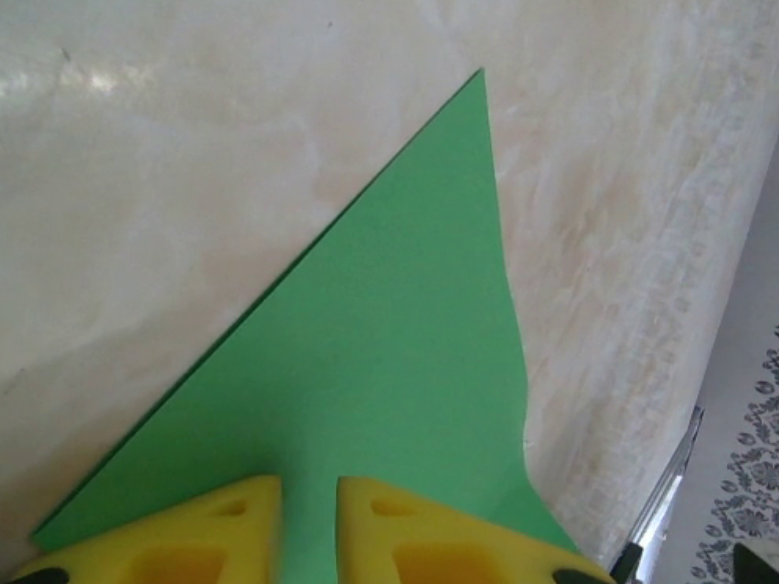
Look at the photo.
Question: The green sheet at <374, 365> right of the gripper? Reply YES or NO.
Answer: YES

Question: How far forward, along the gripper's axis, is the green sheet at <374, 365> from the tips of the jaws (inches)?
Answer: 0.8 inches or so.

